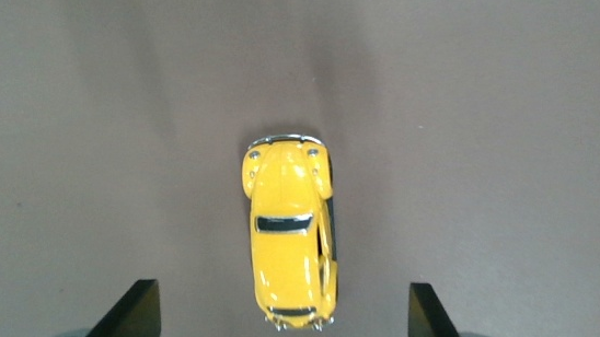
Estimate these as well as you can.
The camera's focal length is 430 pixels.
- the yellow beetle car near (287, 173) from fingertips, gripper axes: 0 centimetres to the left, 4 centimetres up, 5 centimetres forward
